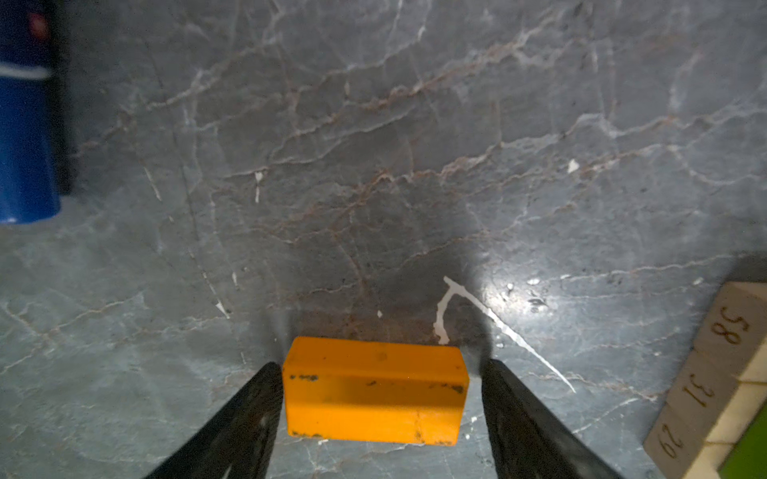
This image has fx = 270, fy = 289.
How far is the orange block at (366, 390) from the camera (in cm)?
8.4
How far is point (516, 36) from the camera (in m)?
0.06
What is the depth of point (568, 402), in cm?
10.4
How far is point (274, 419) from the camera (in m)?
0.09
